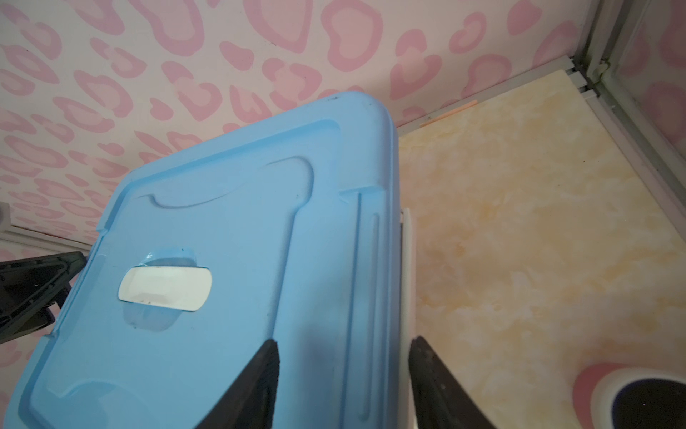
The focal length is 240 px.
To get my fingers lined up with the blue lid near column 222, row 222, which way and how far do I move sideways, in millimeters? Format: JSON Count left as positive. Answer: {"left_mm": 83}
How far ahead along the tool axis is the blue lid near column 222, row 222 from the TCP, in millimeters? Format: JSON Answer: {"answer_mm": 90}
